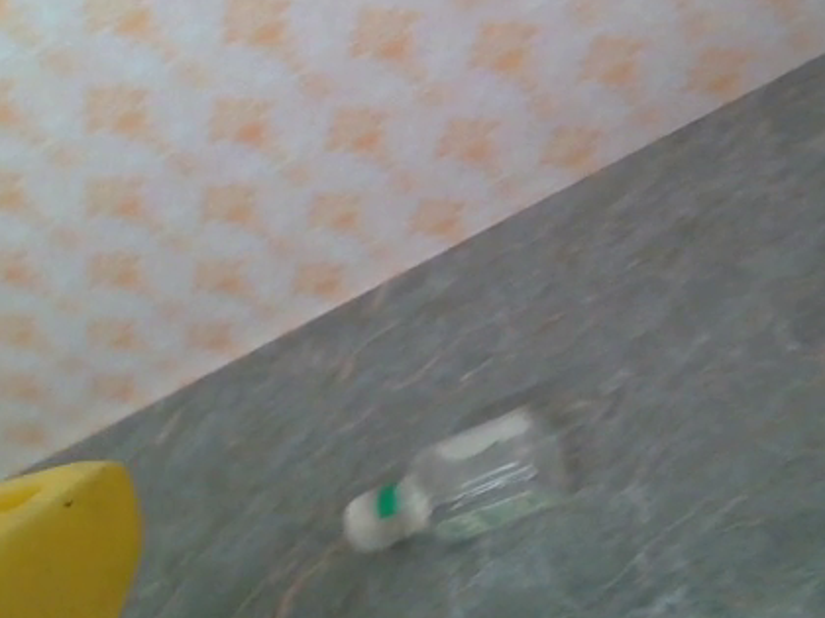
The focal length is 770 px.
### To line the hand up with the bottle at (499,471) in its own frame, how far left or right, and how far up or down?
left by 1.3 centimetres, down by 30.2 centimetres

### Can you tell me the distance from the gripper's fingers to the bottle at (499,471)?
43.2 centimetres

